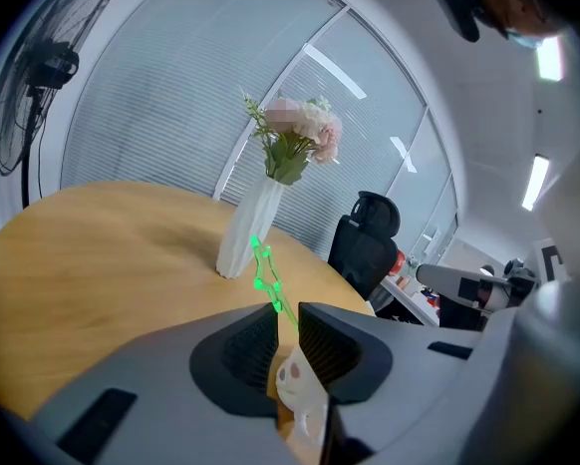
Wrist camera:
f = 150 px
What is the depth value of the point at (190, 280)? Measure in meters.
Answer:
The point at (190, 280) lies at roughly 0.226 m from the camera.
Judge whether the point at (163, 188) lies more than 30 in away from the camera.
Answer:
nope
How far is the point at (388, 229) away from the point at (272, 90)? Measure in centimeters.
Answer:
Taking depth into account, the point at (388, 229) and the point at (272, 90) are 87.5 cm apart.
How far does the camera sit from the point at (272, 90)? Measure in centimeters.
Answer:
The distance from the camera to the point at (272, 90) is 58.2 cm.
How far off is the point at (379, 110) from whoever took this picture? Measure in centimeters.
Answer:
The distance from the camera to the point at (379, 110) is 78.4 cm.
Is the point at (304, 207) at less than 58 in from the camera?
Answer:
yep
